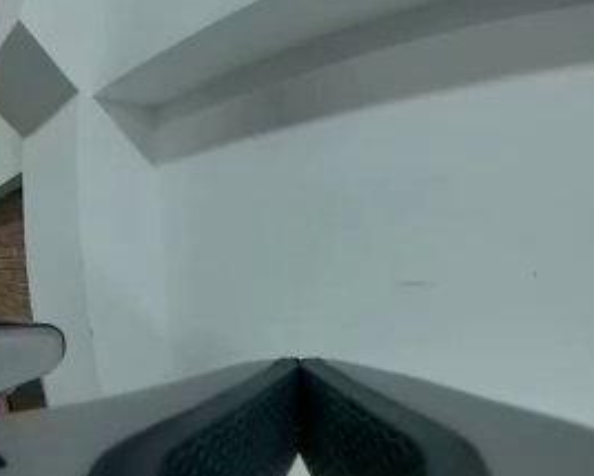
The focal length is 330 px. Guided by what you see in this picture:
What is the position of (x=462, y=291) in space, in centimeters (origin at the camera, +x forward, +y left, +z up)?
(44.5, -23.1, -7.8)

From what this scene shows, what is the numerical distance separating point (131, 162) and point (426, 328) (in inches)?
26.25

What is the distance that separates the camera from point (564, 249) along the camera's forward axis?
37.4 centimetres

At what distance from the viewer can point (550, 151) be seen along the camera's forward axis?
0.369 metres

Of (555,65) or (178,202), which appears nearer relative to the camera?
(555,65)

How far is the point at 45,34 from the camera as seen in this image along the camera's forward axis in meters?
0.494

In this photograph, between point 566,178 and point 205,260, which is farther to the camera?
point 205,260

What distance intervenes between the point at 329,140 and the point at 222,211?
0.821ft

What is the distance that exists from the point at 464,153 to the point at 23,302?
1717mm

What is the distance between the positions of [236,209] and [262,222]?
0.211 ft

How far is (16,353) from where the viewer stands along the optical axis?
0.129 meters

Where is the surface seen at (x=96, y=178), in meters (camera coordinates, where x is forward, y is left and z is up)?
(0.613, 0.409, 0.115)

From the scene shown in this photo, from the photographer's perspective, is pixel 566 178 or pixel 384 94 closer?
pixel 566 178

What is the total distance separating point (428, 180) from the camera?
0.451 metres

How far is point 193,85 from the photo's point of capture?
0.625 meters

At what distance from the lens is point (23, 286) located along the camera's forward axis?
4.048ft

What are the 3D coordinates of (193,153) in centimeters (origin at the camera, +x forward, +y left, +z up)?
(65.5, 21.3, 17.1)

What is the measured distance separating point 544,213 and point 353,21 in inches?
15.69

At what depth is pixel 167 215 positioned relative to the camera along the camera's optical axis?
70.8 cm

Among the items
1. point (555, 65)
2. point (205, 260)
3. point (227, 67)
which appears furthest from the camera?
point (205, 260)

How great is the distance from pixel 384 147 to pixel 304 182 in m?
0.143

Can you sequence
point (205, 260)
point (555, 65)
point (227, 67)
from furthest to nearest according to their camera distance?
point (205, 260) > point (227, 67) > point (555, 65)

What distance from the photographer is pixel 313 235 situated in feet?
1.791
